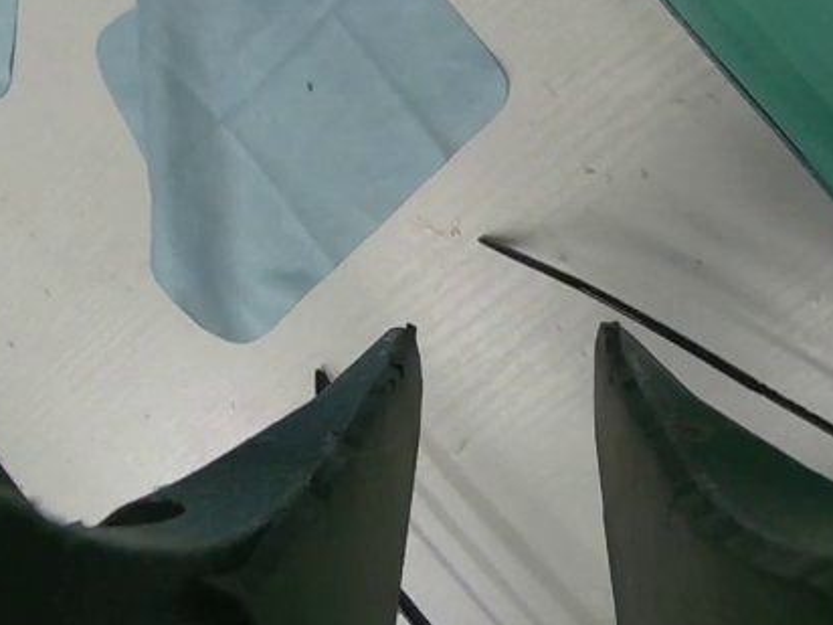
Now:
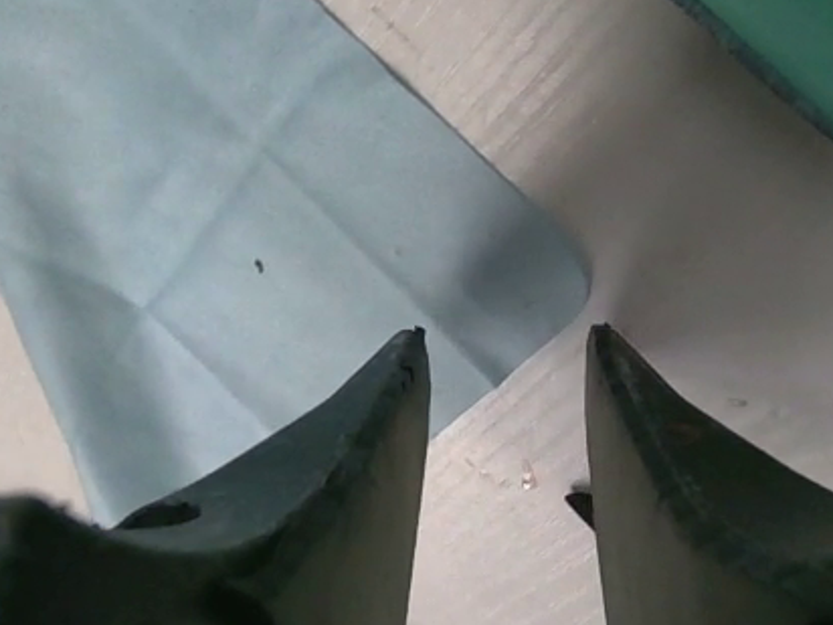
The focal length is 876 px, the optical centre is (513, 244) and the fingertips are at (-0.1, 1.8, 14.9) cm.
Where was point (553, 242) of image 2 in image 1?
[491, 64]
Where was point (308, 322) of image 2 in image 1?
[333, 123]
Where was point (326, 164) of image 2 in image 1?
[367, 18]
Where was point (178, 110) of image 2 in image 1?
out of view
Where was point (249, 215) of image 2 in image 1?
[311, 52]
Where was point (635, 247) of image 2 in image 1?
[537, 68]
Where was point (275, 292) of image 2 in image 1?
[316, 104]
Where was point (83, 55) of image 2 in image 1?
out of view
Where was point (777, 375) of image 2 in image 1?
[611, 151]
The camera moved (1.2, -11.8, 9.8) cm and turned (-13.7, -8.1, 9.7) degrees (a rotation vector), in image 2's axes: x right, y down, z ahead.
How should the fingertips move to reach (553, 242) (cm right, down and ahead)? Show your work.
Same point in image 1: (491, 64)
Lens distortion: small
With the camera's turn undone = (491, 64) rotated by (13.7, 8.1, -9.7) degrees = (567, -175)
Shift in y = -175 − 242 = -417 px
Pixels from centre = -175 − 244 = -419 px
Depth = (focal length × move down − pixels from centre × move ahead) / shift = (876 × (-11.8) − (-419) × 9.8) / (-417) = (-10336.8 − (-4106.2)) / (-417) = -6230.6 / (-417) = 14.9 cm
Right of the camera = (x − centre x) × depth / focal length = (553 − 513) × 14.9 / 876 = 0.7 cm
Down from the camera = (y − centre y) × depth / focal length = (242 − 244) × 14.9 / 876 = 0.0 cm
Offset = (right, down, depth) − fingertips = (0.7, 0.0, 14.9) − (-0.1, 1.8, 14.9) = (0.8, -1.8, 0.0) cm
Is that point where the fingertips would close? maybe
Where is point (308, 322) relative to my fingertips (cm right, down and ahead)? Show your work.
Same point in image 1: (333, 123)
Lens distortion: small
With the camera's turn undone = (333, 123) rotated by (13.7, 8.1, -9.7) degrees = (416, -73)
Shift in y = -73 − 322 = -395 px
Pixels from centre = -73 − 244 = -317 px
Depth = (focal length × move down − pixels from centre × move ahead) / shift = (876 × (-11.8) − (-317) × 9.8) / (-395) = (-10336.8 − (-3106.6)) / (-395) = -7230.2 / (-395) = 18.3 cm
Right of the camera = (x − centre x) × depth / focal length = (308 − 513) × 18.3 / 876 = -4.3 cm
Down from the camera = (y − centre y) × depth / focal length = (322 − 244) × 18.3 / 876 = 1.6 cm
Offset = (right, down, depth) − fingertips = (-4.3, 1.6, 18.3) − (-0.1, 1.8, 14.9) = (-4.2, -0.2, 3.4) cm
Is that point where the fingertips would close? no
